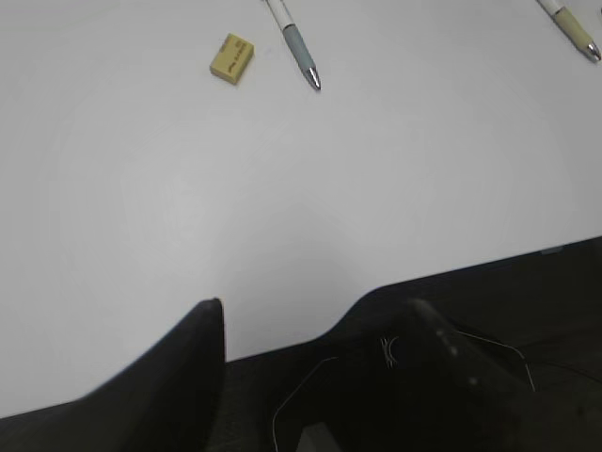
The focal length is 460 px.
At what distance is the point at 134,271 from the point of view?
313 millimetres

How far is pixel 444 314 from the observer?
45.10 inches

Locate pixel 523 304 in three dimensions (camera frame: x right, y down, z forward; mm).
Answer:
(561, 242, 1177)

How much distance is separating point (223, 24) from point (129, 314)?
0.744 feet

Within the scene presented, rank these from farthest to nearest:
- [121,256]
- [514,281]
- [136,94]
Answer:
[514,281] → [136,94] → [121,256]

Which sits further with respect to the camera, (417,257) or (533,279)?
(533,279)

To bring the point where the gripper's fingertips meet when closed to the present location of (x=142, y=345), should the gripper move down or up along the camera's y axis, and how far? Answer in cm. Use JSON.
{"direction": "down", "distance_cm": 5.3}

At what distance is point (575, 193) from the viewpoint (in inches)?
14.35

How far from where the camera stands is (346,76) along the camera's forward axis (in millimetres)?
365

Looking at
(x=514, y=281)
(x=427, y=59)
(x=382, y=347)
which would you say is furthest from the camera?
(x=514, y=281)

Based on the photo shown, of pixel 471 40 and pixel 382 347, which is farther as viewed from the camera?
pixel 382 347

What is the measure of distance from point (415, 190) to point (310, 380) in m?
0.76

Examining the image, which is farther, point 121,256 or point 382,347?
point 382,347

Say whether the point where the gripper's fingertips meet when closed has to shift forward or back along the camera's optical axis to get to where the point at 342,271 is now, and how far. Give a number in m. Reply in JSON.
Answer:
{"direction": "forward", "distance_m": 0.209}

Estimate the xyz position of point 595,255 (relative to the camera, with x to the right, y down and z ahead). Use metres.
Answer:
(0.776, 0.124, 1.229)

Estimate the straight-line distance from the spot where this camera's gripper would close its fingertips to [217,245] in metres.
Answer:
0.21

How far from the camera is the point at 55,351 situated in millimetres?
296

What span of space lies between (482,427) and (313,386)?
1.00 meters

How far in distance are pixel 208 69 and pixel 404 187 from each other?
0.571 feet

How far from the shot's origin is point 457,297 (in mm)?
1158

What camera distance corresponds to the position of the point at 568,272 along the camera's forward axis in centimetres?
121.2

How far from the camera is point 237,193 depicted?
333 millimetres

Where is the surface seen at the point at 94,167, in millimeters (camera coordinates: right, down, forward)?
(-145, -29, 326)

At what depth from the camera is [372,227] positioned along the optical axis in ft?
1.11

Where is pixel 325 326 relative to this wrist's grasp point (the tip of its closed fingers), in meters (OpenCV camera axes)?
(0.014, 0.046, 0.199)

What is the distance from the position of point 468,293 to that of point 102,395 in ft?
3.92

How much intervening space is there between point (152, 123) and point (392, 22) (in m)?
0.21
